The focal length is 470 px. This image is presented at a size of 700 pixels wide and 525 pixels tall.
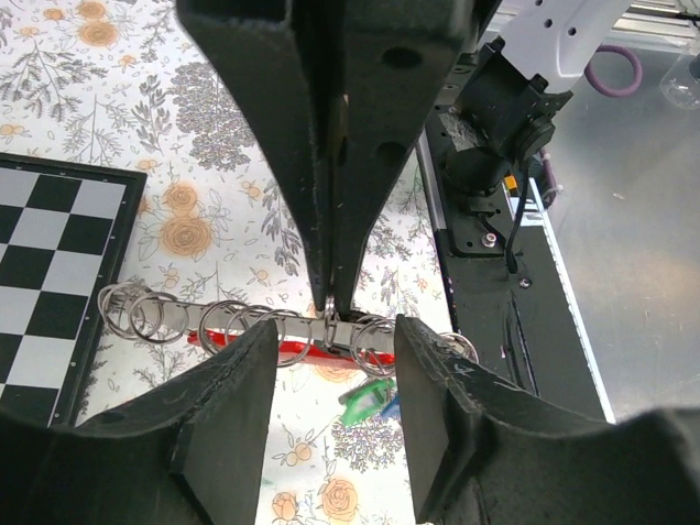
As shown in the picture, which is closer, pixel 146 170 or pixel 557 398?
pixel 557 398

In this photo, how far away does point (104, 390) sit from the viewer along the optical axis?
346 mm

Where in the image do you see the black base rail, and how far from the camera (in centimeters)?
(488, 319), 43.6 centimeters

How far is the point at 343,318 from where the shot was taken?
6.98 inches

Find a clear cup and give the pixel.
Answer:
(696,73)

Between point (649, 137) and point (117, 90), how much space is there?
636 mm

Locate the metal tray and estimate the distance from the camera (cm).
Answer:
(664, 274), 50.3 cm

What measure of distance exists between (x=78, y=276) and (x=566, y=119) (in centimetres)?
56.5

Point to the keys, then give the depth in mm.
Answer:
(362,405), 378 mm

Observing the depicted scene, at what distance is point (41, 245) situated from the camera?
36.8 cm

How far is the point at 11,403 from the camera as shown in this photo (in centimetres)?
31.2

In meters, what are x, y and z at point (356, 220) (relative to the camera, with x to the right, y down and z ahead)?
(0.002, -0.012, 0.136)

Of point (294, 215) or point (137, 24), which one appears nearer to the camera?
point (294, 215)

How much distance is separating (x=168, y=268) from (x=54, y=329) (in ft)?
0.32

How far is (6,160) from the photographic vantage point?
39.7 centimetres

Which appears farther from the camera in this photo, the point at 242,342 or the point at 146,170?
the point at 146,170

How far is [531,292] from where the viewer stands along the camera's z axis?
0.46 metres

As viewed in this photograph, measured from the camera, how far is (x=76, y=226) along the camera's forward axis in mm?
382

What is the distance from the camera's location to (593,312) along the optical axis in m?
0.46

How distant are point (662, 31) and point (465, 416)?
0.89m

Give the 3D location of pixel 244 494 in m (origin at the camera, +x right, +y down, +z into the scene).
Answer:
(-0.020, 0.045, 0.090)
